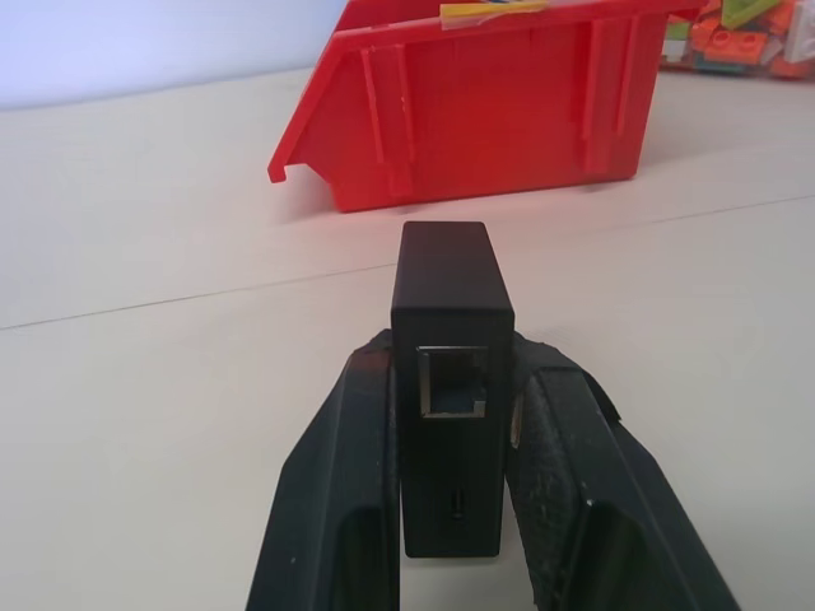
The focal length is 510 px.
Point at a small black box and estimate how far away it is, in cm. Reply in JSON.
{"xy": [451, 311], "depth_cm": 7.7}
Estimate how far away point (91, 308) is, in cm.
20.7
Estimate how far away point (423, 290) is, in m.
0.082
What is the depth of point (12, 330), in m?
0.201
